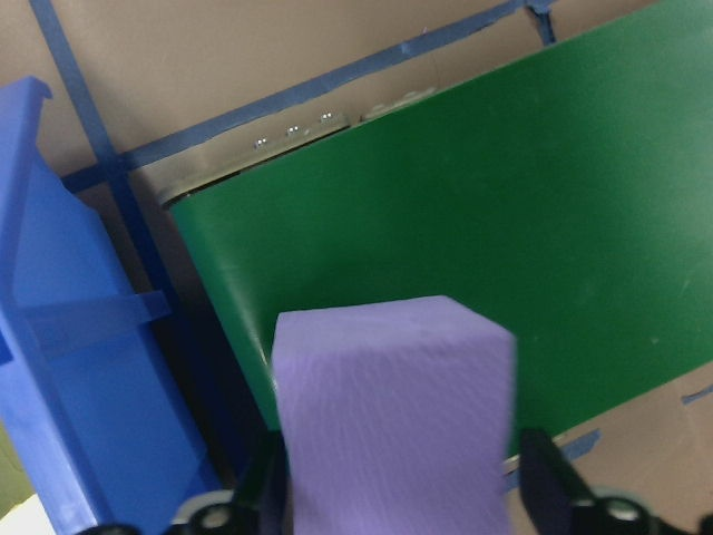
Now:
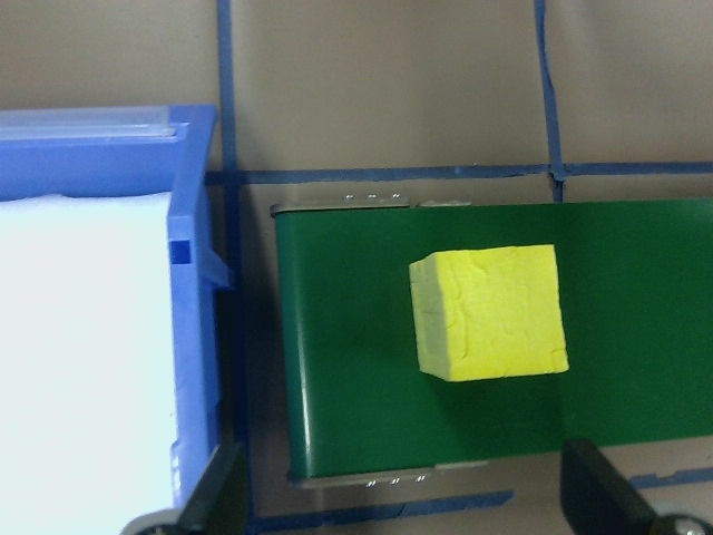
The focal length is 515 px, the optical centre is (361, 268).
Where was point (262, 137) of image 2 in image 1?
[131, 98]
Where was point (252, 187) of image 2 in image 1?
[144, 171]
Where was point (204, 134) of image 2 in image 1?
[13, 127]
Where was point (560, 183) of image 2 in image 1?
[545, 16]
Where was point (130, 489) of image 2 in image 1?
out of view
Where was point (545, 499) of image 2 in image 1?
[641, 423]
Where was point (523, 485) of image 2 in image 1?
[609, 416]
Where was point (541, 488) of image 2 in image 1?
[633, 412]
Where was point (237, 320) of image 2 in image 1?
[192, 345]
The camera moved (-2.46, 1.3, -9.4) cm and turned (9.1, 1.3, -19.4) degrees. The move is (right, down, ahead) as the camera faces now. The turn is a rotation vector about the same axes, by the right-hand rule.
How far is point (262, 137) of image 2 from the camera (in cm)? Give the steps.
Match in image 1: (131, 98)
Lens distortion: small
Without the rotation = (131, 98) rotated by (-9.1, -1.3, 19.4) degrees = (182, 117)
Shift in x = 182 - 262 = -80 px
Pixels from centre = 182 - 361 = -179 px
Depth = (focal length * move right - pixels from centre * move ahead) / shift = (515 * (-2.46) - (-179) * (-9.4)) / (-80) = (-1266.9 - 1682.6) / (-80) = -2949.5 / (-80) = 36.9 cm
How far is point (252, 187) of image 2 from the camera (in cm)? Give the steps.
Match in image 1: (144, 171)
Lens distortion: small
Without the rotation = (144, 171) rotated by (-9.1, -1.3, 19.4) degrees = (167, 185)
Shift in x = 167 - 252 = -85 px
Pixels from centre = 167 - 361 = -194 px
Depth = (focal length * move right - pixels from centre * move ahead) / shift = (515 * (-2.46) - (-194) * (-9.4)) / (-85) = (-1266.9 - 1823.6) / (-85) = -3090.5 / (-85) = 36.4 cm
